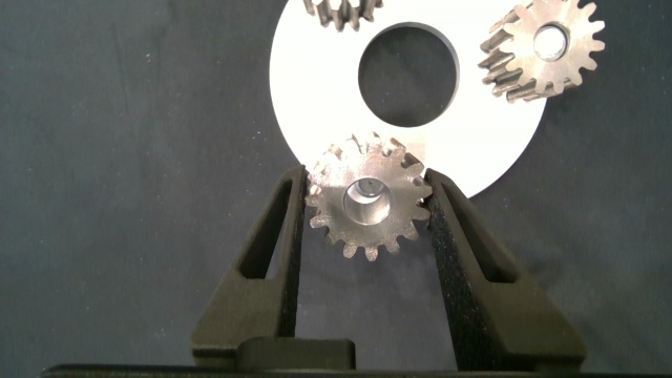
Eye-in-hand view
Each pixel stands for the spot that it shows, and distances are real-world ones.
the spot at pixel 462,287 ↔ the spot at pixel 567,90 distance:
5.8 inches.
depth to the spot at pixel 567,90:
6.8 inches.
range the spot at pixel 291,124 to the spot at pixel 406,106:
2.3 inches.
